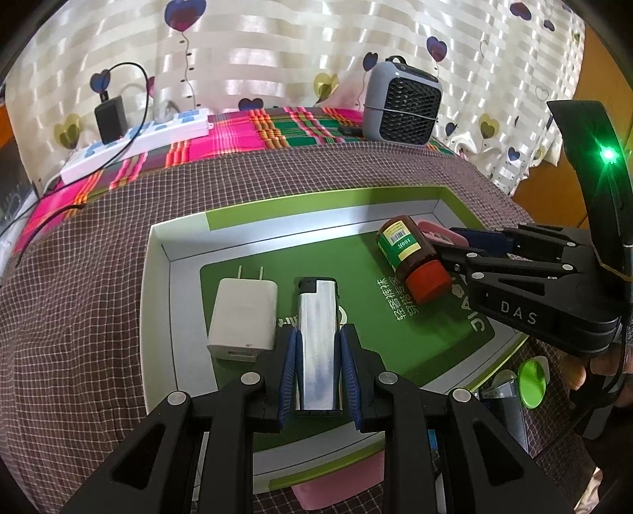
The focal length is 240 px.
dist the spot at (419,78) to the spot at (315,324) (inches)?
12.9 in.
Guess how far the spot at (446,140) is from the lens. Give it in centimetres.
52.7 cm.
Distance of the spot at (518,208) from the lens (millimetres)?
285 mm.
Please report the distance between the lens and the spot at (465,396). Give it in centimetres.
6.0 cm.
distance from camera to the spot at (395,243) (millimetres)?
153 mm.
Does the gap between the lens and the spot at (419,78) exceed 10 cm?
Yes.
